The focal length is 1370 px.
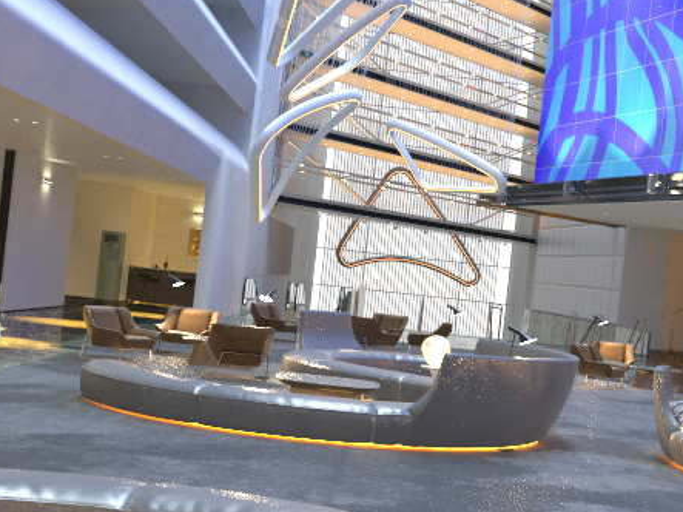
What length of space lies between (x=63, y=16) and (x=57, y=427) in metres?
8.61

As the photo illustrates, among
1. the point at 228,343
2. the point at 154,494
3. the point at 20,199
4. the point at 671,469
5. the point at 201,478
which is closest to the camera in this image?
the point at 154,494

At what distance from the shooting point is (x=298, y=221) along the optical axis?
201 feet

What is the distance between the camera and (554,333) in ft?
187

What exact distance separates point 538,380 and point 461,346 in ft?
71.6

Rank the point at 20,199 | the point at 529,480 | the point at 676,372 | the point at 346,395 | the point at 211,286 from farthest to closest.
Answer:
the point at 211,286 → the point at 20,199 → the point at 676,372 → the point at 346,395 → the point at 529,480

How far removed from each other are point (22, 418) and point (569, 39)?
106ft

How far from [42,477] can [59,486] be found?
0.55 feet

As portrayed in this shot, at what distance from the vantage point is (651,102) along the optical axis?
3643 cm

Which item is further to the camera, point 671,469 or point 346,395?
point 346,395

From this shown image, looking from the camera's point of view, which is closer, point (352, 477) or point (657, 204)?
point (352, 477)

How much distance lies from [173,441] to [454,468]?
8.30 ft

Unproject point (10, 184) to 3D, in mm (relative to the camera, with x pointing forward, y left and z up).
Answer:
(29216, 6986, 1512)

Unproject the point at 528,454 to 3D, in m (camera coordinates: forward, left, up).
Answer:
(13.93, -1.92, -2.03)

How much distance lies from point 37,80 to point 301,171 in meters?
30.4

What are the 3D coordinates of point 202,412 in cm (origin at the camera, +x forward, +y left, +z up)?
(1326, 134, -151)

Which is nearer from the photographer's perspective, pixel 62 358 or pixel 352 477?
pixel 352 477

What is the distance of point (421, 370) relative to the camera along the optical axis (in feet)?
71.4

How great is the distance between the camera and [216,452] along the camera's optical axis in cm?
1182

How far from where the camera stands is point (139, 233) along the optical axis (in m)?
43.6

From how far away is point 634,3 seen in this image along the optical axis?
38047 mm

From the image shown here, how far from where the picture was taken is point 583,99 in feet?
133

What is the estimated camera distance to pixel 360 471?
11.6 meters
